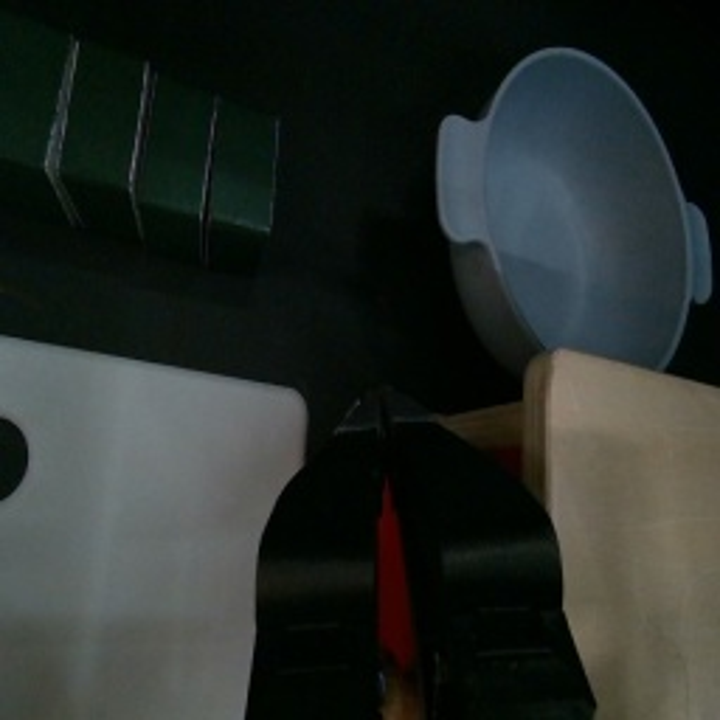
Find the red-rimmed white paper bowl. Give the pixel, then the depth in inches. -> I don't see a red-rimmed white paper bowl.
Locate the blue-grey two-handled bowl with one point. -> column 577, row 212
